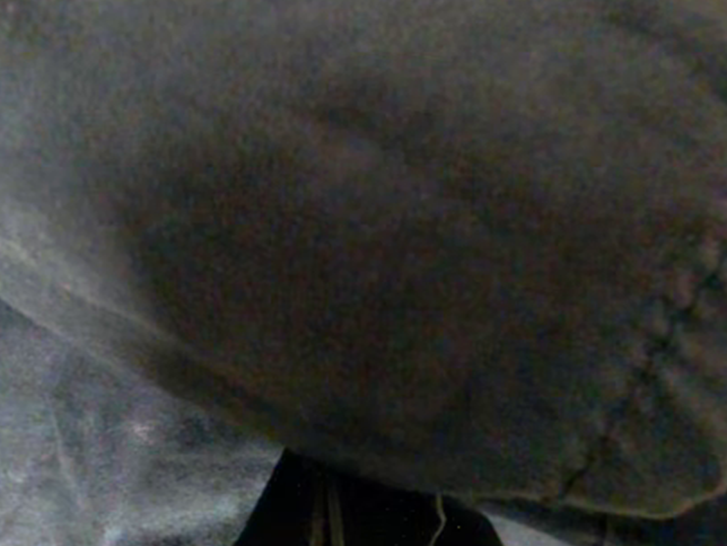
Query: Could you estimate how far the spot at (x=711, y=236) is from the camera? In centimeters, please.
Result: 7.7 centimeters
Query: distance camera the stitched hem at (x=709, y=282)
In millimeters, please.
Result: 79 millimeters
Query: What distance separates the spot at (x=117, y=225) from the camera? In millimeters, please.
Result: 86 millimeters
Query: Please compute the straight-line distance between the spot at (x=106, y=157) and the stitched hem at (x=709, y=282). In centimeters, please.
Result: 8.5 centimeters
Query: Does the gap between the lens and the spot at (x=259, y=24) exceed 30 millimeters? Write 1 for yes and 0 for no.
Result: 1
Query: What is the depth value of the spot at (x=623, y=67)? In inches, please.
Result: 3.0 inches
